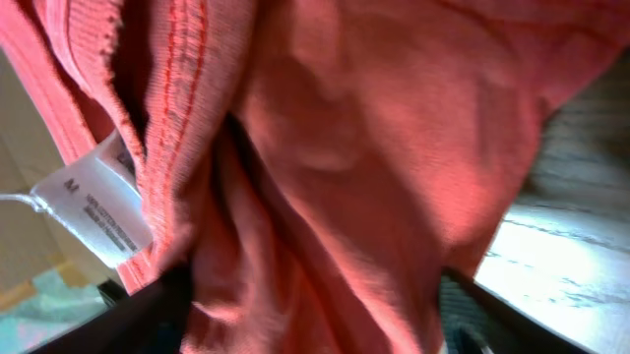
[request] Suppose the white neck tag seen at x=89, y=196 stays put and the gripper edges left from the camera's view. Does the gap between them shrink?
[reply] Yes
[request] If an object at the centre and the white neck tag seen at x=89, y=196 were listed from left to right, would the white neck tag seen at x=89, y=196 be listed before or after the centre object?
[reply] Before
